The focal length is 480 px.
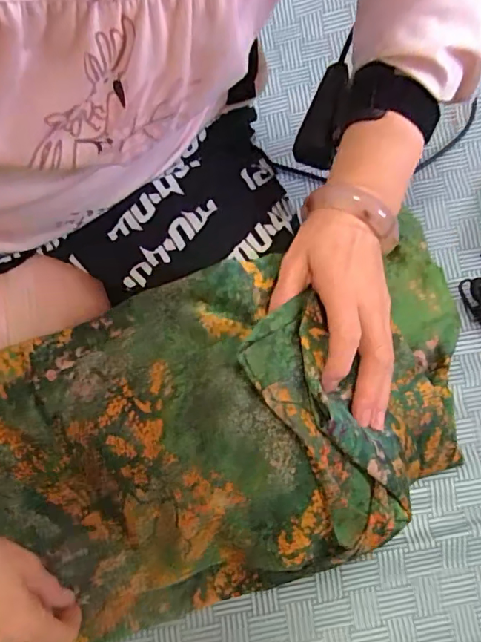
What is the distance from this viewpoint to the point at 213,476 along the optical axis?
0.323 metres

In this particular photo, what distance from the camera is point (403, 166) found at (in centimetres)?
38.0

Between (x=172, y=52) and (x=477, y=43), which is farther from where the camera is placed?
(x=477, y=43)

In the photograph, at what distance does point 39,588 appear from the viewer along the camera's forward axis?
32.5 centimetres

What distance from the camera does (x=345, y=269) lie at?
0.341m

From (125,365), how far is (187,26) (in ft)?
0.690

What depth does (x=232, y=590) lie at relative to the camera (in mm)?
386

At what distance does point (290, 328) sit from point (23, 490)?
0.274m

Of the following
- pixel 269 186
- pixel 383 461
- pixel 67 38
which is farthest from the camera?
pixel 269 186

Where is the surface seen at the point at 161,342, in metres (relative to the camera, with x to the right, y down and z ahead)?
(-0.060, 0.021, 0.364)

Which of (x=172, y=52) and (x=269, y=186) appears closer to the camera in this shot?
(x=172, y=52)

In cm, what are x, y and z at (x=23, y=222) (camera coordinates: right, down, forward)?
(-17.2, -7.0, 40.3)

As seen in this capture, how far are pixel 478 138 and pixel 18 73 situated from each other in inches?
18.90

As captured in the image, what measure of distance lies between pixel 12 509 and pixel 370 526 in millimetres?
309

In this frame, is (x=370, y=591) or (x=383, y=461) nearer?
(x=383, y=461)

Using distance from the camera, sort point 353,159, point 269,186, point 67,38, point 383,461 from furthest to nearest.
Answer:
point 269,186 → point 353,159 → point 383,461 → point 67,38

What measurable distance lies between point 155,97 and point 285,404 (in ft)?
0.658

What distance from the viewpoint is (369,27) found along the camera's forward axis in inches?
15.07

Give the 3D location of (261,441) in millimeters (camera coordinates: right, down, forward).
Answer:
(15, 84, 315)

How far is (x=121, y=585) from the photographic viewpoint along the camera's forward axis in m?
0.379

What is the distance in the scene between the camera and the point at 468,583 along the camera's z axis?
0.396 metres

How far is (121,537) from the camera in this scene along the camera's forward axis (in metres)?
0.385

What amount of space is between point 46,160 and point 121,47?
0.286 ft
